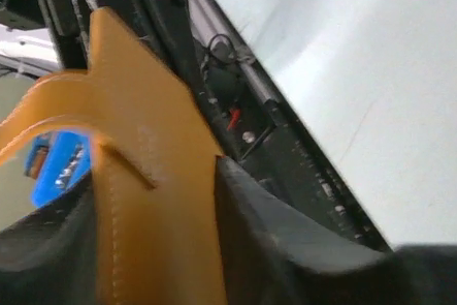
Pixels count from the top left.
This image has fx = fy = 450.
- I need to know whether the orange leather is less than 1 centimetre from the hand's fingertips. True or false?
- false
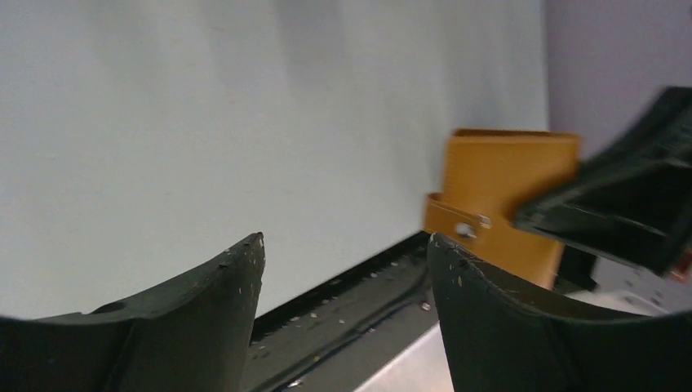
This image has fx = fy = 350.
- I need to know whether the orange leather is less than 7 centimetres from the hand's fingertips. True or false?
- false
